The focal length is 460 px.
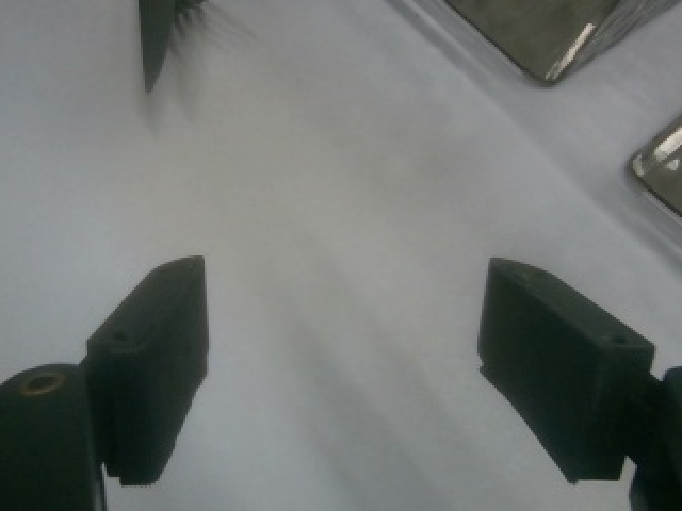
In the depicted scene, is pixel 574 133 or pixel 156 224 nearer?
pixel 156 224

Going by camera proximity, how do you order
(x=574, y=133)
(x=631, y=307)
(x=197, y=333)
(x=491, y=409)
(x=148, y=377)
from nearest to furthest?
(x=148, y=377)
(x=197, y=333)
(x=491, y=409)
(x=631, y=307)
(x=574, y=133)

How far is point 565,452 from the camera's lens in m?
0.08

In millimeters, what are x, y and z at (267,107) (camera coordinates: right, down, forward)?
(-34, -69, 213)

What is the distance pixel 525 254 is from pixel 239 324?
12.0 cm

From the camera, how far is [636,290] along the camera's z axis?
19.7 centimetres

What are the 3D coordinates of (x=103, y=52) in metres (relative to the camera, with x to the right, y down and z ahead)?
(-0.116, -0.099, 0.216)

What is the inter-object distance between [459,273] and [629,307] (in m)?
0.07

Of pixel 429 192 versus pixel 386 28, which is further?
pixel 386 28

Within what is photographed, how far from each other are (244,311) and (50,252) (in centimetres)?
8.3

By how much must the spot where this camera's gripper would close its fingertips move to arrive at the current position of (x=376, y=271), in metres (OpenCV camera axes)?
(0.015, 0.000, 0.076)

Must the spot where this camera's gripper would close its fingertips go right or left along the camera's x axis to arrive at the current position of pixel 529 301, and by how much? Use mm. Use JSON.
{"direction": "right", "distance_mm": 34}

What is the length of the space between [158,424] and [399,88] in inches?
7.72

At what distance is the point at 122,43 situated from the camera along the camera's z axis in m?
0.22

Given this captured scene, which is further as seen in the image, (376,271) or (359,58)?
(359,58)

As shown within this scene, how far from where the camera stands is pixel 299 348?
174 millimetres

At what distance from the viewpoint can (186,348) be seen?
82 millimetres

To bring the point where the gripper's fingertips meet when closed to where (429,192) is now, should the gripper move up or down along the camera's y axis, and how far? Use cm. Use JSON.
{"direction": "up", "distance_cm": 3.4}

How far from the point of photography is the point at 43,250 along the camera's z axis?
17.7 centimetres

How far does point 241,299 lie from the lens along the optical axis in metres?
0.18

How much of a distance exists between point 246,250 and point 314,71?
98 mm

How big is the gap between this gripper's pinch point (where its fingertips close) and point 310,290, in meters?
0.07

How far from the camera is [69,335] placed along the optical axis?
16.6 centimetres

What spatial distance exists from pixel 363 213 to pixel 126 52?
5.56 inches

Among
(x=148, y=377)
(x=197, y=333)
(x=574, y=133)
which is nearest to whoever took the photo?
(x=148, y=377)

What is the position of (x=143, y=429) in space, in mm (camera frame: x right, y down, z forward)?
(-29, 26, 66)

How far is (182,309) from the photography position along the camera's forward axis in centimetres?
8.0
